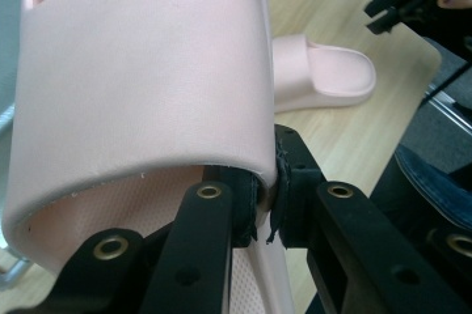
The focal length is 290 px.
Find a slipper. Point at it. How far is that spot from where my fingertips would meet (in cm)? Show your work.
Where the fingertips would meet: at (250, 144), depth ≈ 10.8 cm
Slipper: at (324, 75), depth ≈ 40.5 cm
Forward = object depth - fingertip depth = 40.5 - 10.8 = 29.7 cm
Right of the fingertips ≈ 11.9 cm
Down from the fingertips ≈ -11.3 cm
Distance = √(forward² + right² + down²) = √(29.7² + 11.9² + (-11.3)²) = 33.9 cm
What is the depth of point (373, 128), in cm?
43.5
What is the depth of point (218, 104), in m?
0.09
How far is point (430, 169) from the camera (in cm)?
47.4
